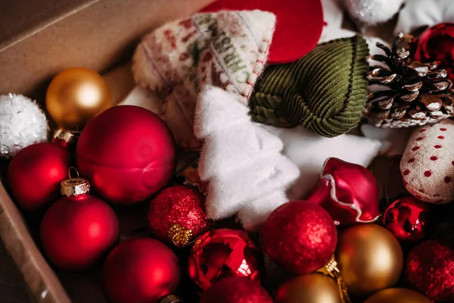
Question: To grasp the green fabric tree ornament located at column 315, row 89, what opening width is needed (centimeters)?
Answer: 6.9 cm

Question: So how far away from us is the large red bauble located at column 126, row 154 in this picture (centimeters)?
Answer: 51.6 cm

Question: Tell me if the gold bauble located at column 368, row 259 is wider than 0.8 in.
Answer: yes

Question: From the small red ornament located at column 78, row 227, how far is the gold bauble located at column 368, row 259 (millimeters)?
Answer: 214 mm

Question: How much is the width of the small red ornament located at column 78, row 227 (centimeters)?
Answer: 5.9 cm

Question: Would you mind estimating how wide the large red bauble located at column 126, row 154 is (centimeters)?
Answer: 7.8 cm

